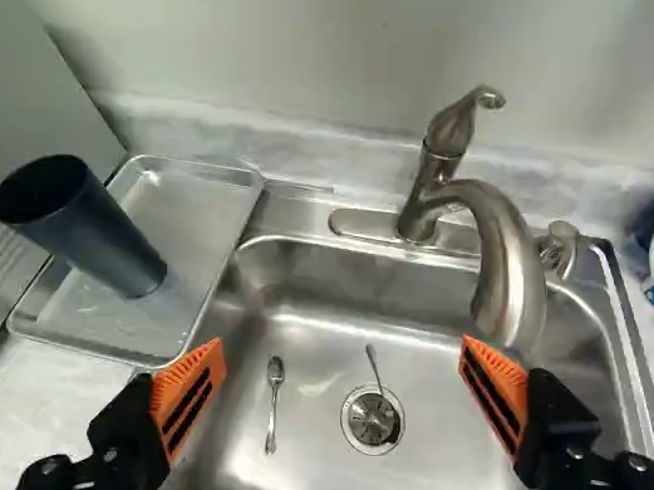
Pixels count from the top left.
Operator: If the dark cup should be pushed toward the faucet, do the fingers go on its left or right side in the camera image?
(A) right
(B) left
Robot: (B) left
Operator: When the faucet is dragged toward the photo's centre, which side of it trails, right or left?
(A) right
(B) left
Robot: (A) right
